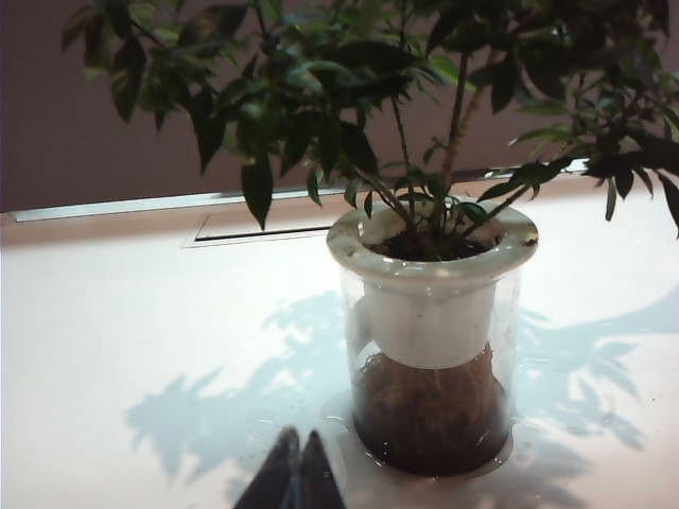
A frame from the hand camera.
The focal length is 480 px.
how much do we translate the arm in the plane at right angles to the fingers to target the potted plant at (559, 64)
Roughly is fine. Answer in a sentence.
The in-plane displacement between the gripper axis and the potted plant at (559, 64) amounts to 0.09 metres right and 0.05 metres up.

